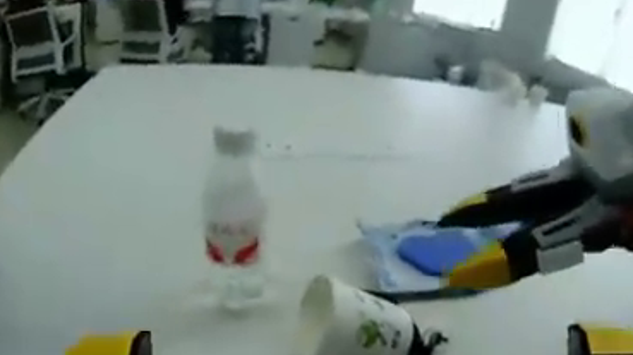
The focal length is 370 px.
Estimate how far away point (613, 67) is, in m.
2.08
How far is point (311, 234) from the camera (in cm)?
43.9
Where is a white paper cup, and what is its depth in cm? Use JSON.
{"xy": [349, 328], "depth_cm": 25.0}
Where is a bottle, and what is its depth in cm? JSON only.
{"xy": [234, 204], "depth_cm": 26.3}
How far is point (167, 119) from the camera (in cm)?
64.6
